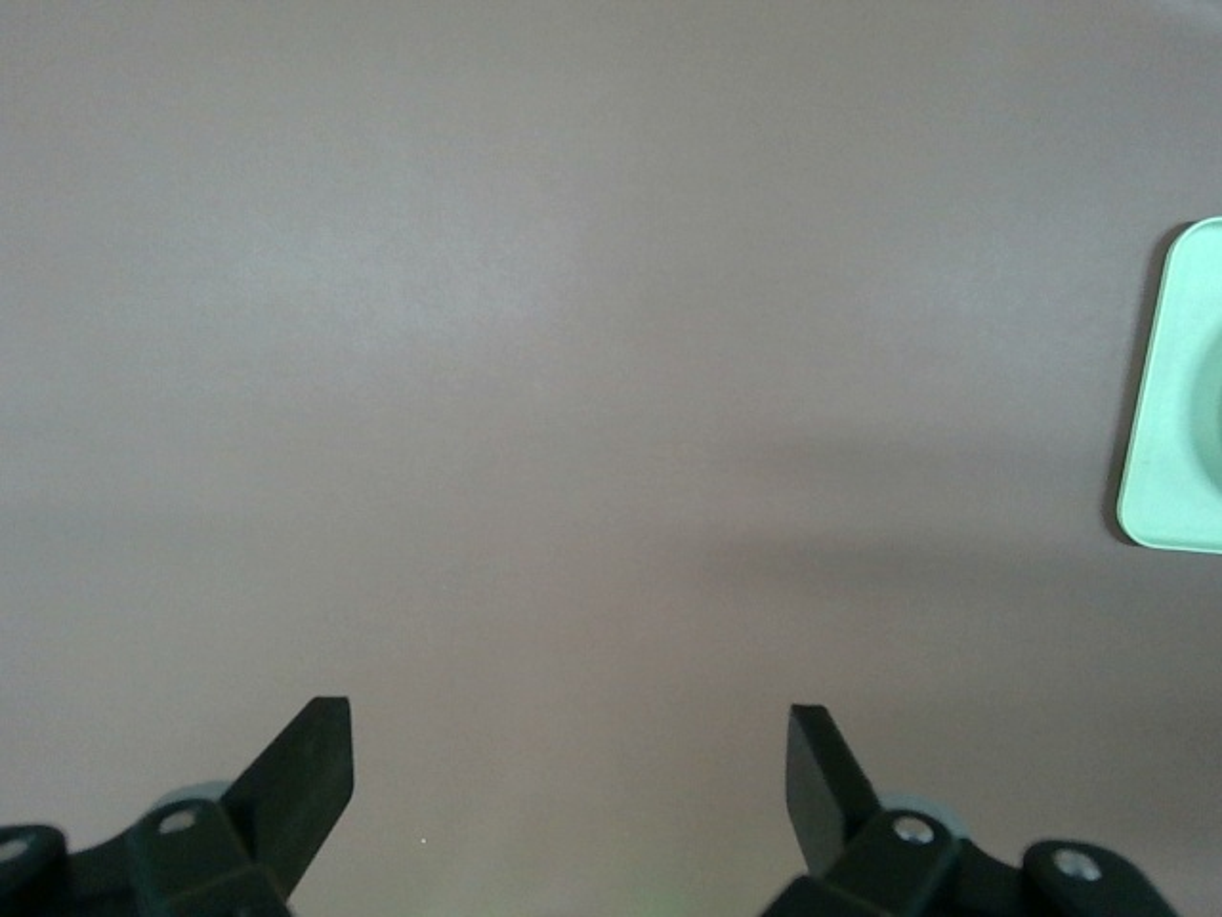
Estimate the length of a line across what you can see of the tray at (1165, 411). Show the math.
Real span ≈ 24.8 cm
Opposite edges: (1168, 247), (1168, 549)
Apparent span = 549 - 247 = 302 px
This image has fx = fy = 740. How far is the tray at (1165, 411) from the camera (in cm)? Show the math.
Distance = focal length · real span / apparent span = 740 · 24.8 / 302 = 60.8 cm
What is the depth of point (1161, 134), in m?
0.58
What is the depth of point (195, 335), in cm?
61.4
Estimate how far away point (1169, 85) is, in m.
0.57
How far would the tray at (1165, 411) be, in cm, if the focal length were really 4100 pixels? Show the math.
Distance = focal length · real span / apparent span = 4100 · 24.8 / 302 = 336.7 cm
